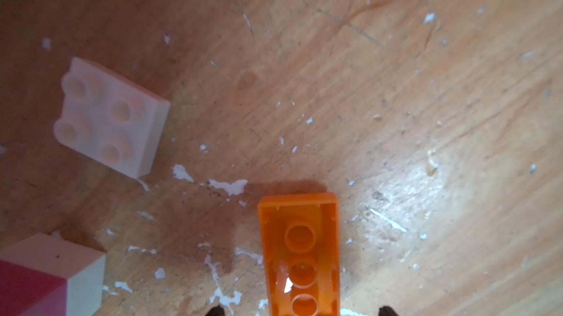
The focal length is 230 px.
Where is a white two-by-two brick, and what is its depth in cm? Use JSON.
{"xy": [111, 118], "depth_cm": 8.4}
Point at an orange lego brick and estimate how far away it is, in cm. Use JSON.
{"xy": [300, 266], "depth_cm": 9.7}
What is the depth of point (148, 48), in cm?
8.7
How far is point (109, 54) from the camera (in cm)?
8.8
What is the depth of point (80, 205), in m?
0.104
